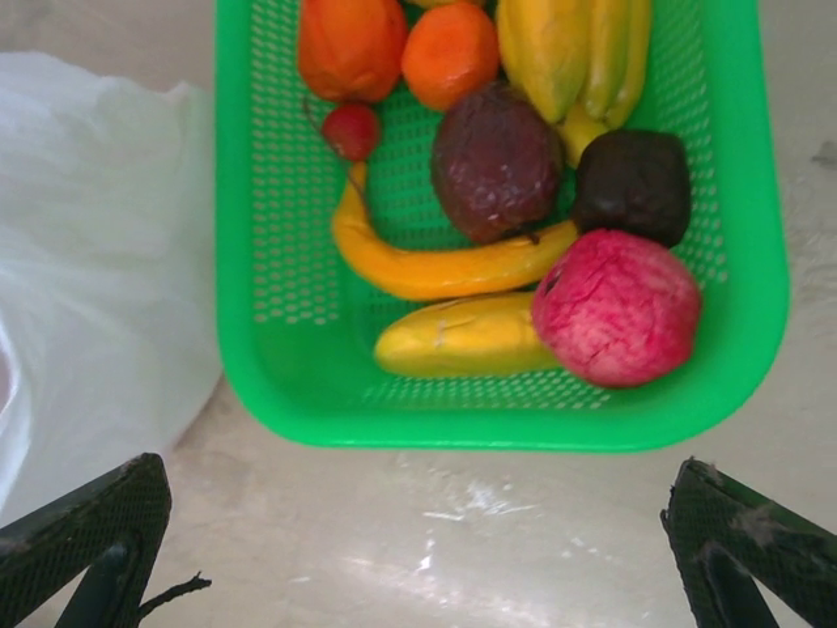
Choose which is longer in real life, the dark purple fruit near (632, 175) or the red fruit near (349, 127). the dark purple fruit
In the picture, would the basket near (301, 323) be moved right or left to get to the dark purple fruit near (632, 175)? right
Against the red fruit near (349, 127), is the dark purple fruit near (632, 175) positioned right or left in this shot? right
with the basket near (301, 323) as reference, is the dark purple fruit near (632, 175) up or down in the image up
